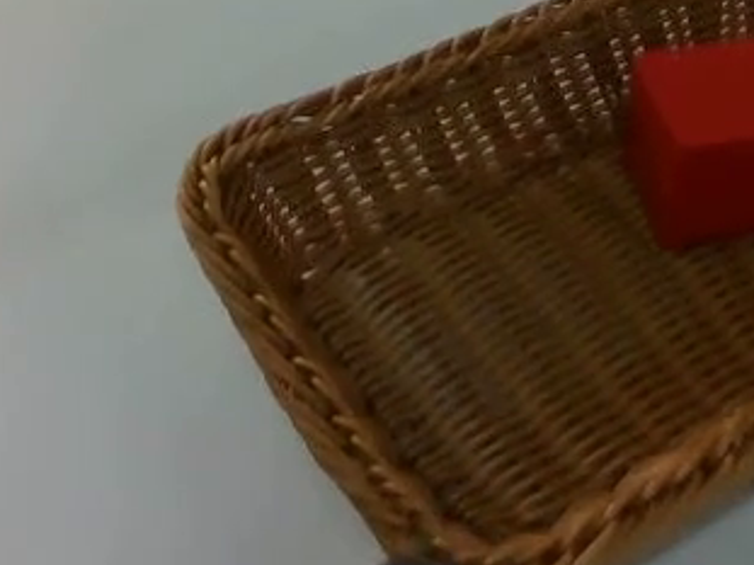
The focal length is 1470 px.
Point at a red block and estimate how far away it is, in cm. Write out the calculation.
Location: (726, 132)
Edges: (711, 43), (733, 236)
Size in pixels = √((733 - 711)² + (236 - 43)²) = 194 px
Actual size ≈ 6.7 cm
Distance from the camera = focal length · actual size / size in pixels = 1470 · 6.7 / 194 = 50.8 cm
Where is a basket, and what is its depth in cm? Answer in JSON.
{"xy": [532, 389], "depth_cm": 48.3}
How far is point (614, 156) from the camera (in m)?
0.548
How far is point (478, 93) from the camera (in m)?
0.517
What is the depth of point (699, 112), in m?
0.486
